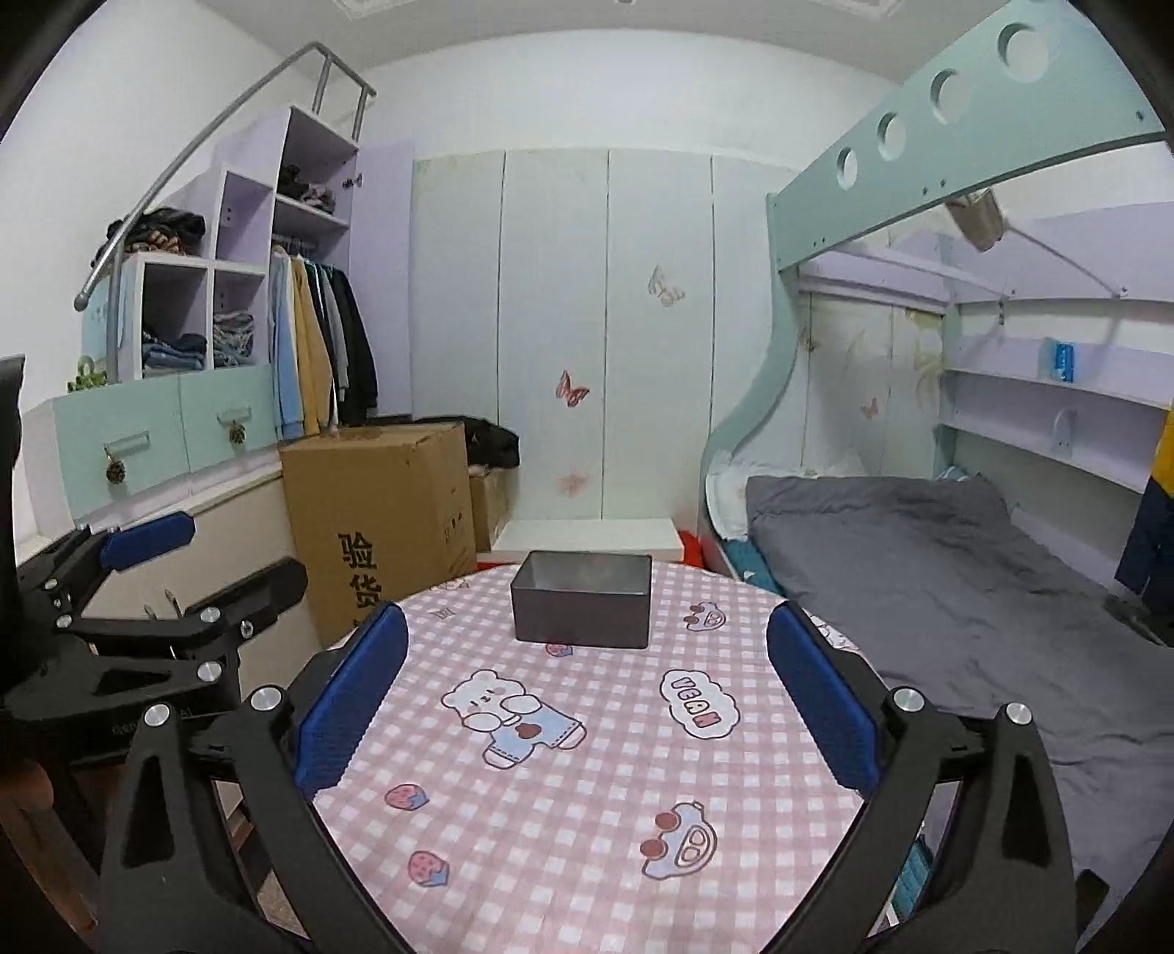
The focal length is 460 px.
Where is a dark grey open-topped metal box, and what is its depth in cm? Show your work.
Pixel: (569, 597)
Edge pixels: (512, 596), (649, 602)
Apparent span = sqrt((649 - 512)^2 + (602 - 596)^2) = 137 px
True span: about 13.9 cm
Distance = focal length * true span / apparent span = 460 * 13.9 / 137 = 46.7 cm
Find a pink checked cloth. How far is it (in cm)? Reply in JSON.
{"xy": [527, 796], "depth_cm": 26.1}
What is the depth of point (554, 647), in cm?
44.8
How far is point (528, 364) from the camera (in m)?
1.61
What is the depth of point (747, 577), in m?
1.16
